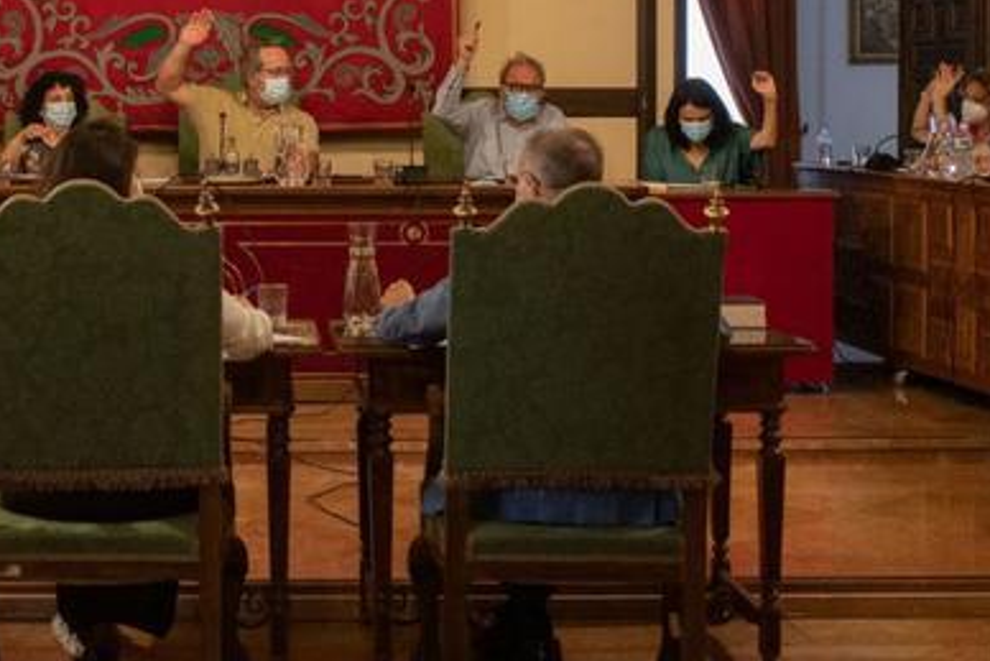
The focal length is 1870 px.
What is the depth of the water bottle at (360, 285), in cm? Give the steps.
Edge pixels: (367, 222), (357, 335)
Physical size: about 25.6 cm
Apparent size = sqrt((367 - 357)^2 + (335 - 222)^2) = 113 px
Depth = focal length * physical size / apparent size = 1870 * 25.6 / 113 = 423.6 cm
